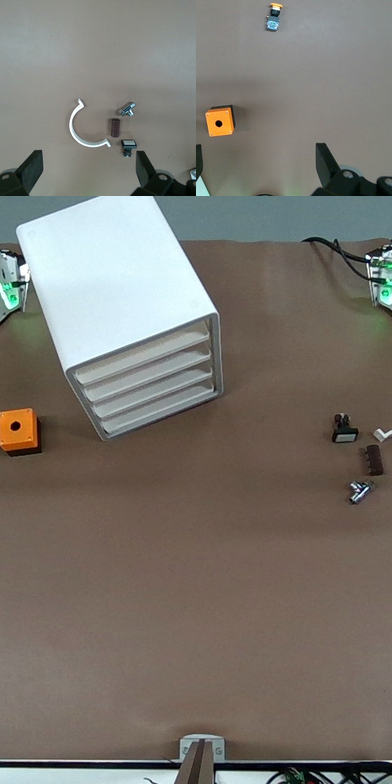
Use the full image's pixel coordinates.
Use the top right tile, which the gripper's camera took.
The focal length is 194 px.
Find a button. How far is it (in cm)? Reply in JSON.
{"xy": [273, 18], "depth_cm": 58.0}
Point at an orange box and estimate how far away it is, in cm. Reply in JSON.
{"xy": [220, 120], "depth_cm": 58.6}
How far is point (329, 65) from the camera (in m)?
0.623
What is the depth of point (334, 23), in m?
0.603
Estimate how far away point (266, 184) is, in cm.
68.8
